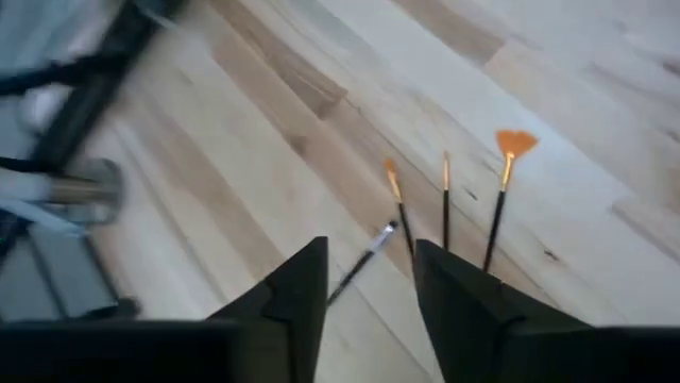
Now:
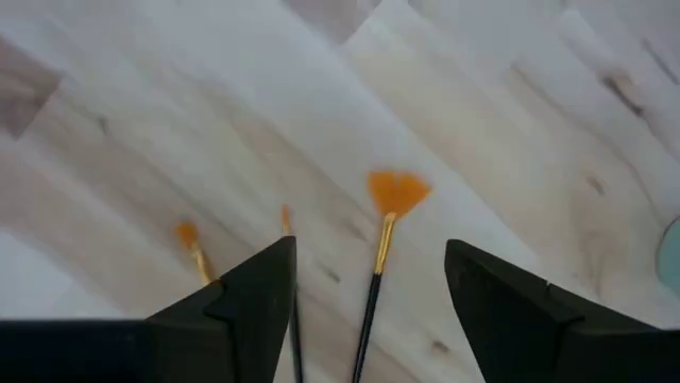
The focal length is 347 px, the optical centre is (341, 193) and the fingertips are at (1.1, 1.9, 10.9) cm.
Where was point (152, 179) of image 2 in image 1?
[377, 137]
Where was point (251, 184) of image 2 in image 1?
[428, 140]
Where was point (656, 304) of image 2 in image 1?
out of view
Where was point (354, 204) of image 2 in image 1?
[487, 151]
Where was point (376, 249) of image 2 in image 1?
[501, 178]
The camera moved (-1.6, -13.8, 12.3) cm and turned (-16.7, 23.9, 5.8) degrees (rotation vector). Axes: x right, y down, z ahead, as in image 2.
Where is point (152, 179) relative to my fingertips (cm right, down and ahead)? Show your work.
In image 1: (377, 137)
Lens distortion: small
With the camera's turn undone = (377, 137) rotated by (16.7, -23.9, -5.8) degrees = (211, 21)
Parallax in y = 21 − 179 = -158 px
Pixels from centre = 21 − 193 = -172 px
Depth = (focal length × move down − pixels from centre × move ahead) / parallax = (347 × (-13.8) − (-172) × 12.3) / (-158) = (-4788.6 − (-2115.6)) / (-158) = -2673 / (-158) = 16.9 cm
Right of the camera = (x − centre x) × depth / focal length = (152 − 341) × 16.9 / 347 = -9.2 cm
Down from the camera = (y − centre y) × depth / focal length = (179 − 193) × 16.9 / 347 = -0.7 cm
From the fingertips = (right, down, depth) − fingertips = (-9.2, -0.7, 16.9) − (1.1, 1.9, 10.9) = (-10.3, -2.6, 6.0) cm
Is that point where the fingertips would close? no
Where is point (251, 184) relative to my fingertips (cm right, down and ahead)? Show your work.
In image 1: (428, 140)
Lens distortion: small
With the camera's turn undone = (428, 140) rotated by (16.7, -23.9, -5.8) degrees = (269, 27)
Parallax in y = 27 − 184 = -157 px
Pixels from centre = 27 − 193 = -166 px
Depth = (focal length × move down − pixels from centre × move ahead) / parallax = (347 × (-13.8) − (-166) × 12.3) / (-157) = (-4788.6 − (-2041.8)) / (-157) = -2746.8 / (-157) = 17.5 cm
Right of the camera = (x − centre x) × depth / focal length = (251 − 341) × 17.5 / 347 = -4.5 cm
Down from the camera = (y − centre y) × depth / focal length = (184 − 193) × 17.5 / 347 = -0.5 cm
From the fingertips = (right, down, depth) − fingertips = (-4.5, -0.5, 17.5) − (1.1, 1.9, 10.9) = (-5.6, -2.4, 6.6) cm
Is that point where the fingertips would close? no
